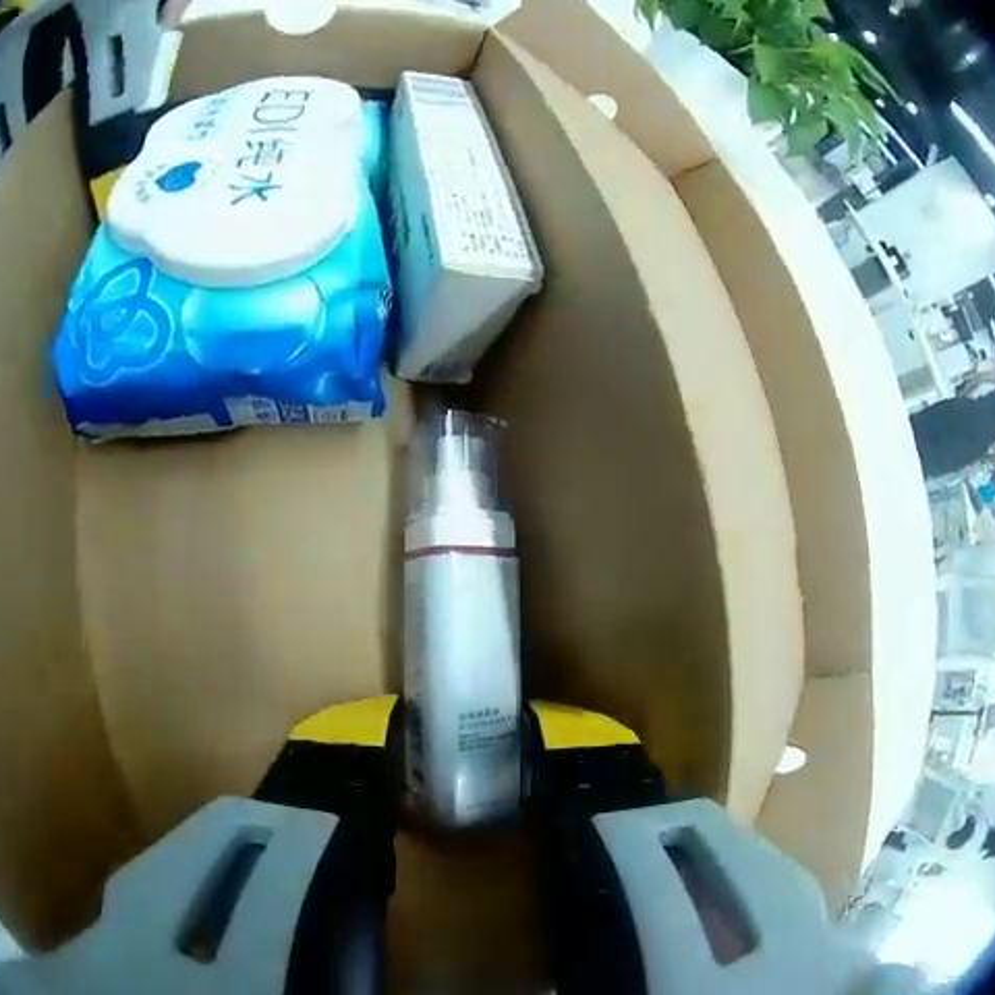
Question: how wide is the bottle seen at (461, 560), more than 5.6 centimeters? True or false?
Answer: False

Question: How far is the bottle seen at (461, 560) from the box seen at (465, 253), in centimeters? Round it.
Answer: 7

